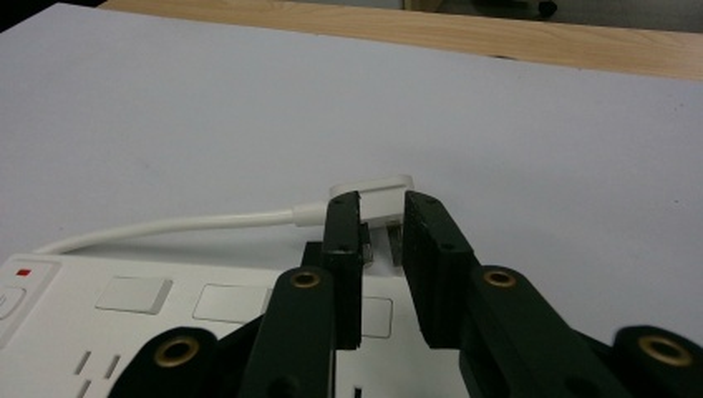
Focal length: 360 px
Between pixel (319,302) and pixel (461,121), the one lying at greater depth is pixel (461,121).
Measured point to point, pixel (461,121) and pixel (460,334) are 162 mm apart.
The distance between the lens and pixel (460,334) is 80 mm.
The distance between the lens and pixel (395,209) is 146 mm.
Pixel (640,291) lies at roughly 140 mm from the camera.
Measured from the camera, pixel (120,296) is 144 mm away.
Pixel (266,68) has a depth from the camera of 289 mm.
